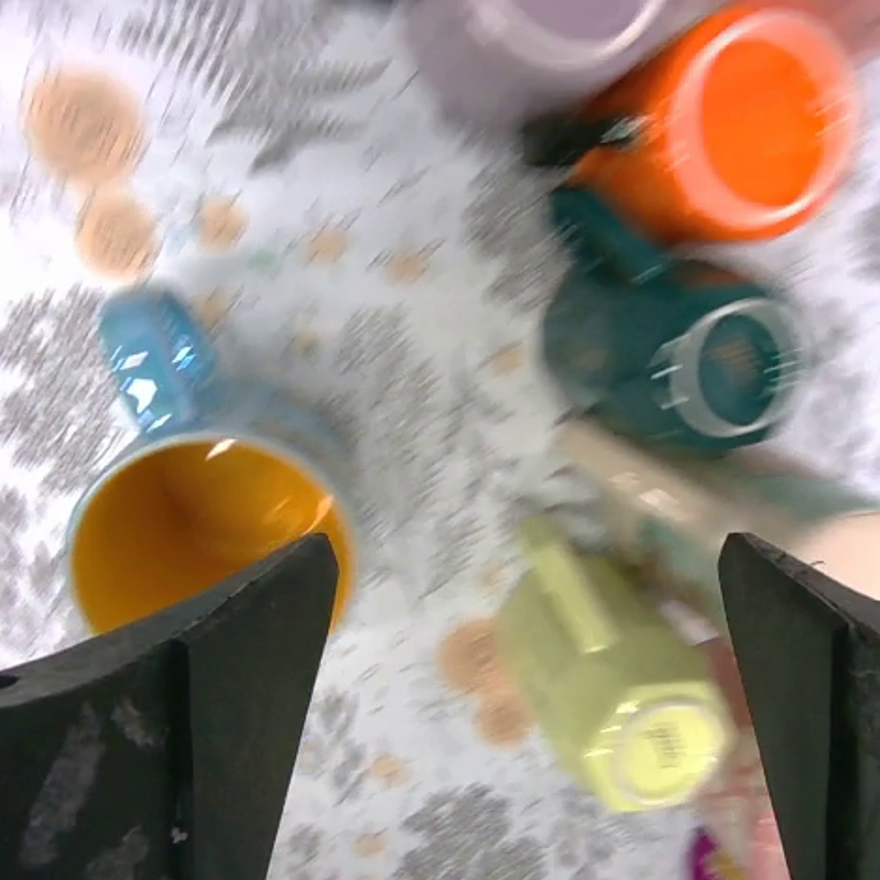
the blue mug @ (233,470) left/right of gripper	left
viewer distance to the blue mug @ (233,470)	32.0 cm
